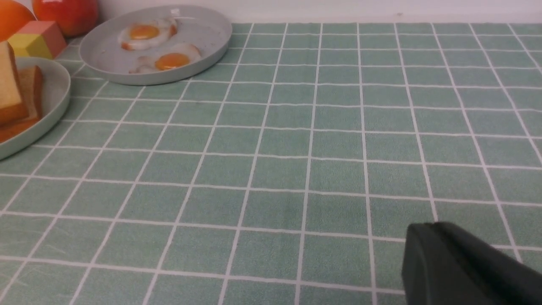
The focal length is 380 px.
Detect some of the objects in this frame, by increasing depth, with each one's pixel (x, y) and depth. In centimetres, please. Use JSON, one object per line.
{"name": "toast slice", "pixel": [13, 108], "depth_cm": 34.0}
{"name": "toast slice", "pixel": [31, 78], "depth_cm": 42.4}
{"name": "gray plate", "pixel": [56, 92], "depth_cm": 42.4}
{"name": "fried egg", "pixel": [179, 55], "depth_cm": 46.6}
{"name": "red and yellow block", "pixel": [45, 39], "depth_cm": 47.9}
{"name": "fried egg", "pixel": [153, 33], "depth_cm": 50.2}
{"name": "gray plate", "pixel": [209, 30], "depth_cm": 51.9}

